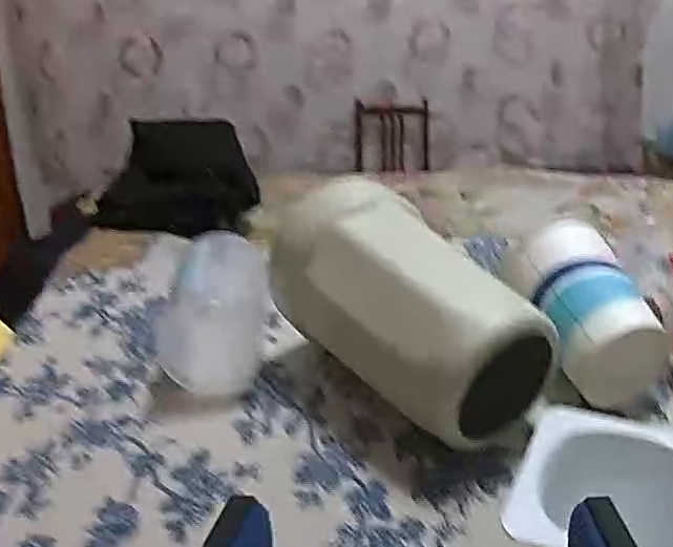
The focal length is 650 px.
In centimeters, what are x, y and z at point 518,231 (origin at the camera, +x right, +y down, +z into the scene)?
(34.2, -8.3, 119.3)

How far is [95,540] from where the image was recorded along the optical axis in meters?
0.235

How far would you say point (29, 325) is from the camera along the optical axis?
40.4 cm

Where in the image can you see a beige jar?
[407,320]

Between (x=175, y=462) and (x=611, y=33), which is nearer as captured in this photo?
(x=175, y=462)

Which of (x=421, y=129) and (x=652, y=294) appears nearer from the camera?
(x=652, y=294)

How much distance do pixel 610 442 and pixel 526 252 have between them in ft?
0.503

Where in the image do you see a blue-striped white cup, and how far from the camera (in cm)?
(591, 310), 27.9 cm

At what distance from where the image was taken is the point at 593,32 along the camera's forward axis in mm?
1974

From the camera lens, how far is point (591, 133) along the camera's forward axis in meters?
2.118

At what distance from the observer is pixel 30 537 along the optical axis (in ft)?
0.775

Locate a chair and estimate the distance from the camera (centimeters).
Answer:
(392, 137), 214.1 centimeters

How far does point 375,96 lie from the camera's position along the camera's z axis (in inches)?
82.45

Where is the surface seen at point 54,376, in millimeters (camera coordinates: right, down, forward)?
(-166, 55, 347)

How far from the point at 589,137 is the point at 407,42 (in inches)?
28.22

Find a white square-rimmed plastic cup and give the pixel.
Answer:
(623,488)

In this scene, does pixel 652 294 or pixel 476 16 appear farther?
pixel 476 16

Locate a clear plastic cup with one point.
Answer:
(213, 320)

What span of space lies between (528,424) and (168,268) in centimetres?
29.0

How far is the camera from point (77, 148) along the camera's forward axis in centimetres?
211.1

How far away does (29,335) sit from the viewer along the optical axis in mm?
392

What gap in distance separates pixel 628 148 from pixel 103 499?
2.262 metres

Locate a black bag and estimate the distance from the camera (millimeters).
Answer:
[187,173], 1256 millimeters
